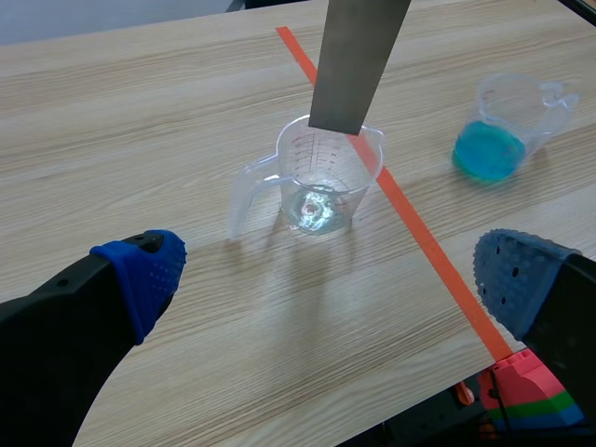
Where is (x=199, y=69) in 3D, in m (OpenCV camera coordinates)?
(-0.141, -0.225, 0.506)

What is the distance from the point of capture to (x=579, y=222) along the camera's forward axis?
0.408 meters

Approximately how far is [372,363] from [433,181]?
0.225 meters

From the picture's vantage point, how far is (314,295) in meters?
0.346

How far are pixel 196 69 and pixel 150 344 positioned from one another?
37.6 centimetres

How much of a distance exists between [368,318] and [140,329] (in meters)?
0.270

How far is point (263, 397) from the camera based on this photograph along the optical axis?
297 mm

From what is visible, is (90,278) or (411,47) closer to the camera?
(90,278)

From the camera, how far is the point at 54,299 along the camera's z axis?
70 mm

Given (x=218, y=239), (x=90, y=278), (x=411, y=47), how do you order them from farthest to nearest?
(x=411, y=47), (x=218, y=239), (x=90, y=278)

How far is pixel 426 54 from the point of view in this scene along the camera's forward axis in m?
0.557

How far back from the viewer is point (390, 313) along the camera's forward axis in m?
0.341

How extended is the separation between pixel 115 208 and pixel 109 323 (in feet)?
1.108

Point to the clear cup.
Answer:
(321, 182)

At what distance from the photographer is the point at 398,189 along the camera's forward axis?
41.7 cm

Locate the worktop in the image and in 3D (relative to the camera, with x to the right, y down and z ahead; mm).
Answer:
[141, 112], at (-201, -150, 458)

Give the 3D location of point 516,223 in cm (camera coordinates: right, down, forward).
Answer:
(23.9, -0.9, 40.2)

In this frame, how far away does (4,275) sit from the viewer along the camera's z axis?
0.335m
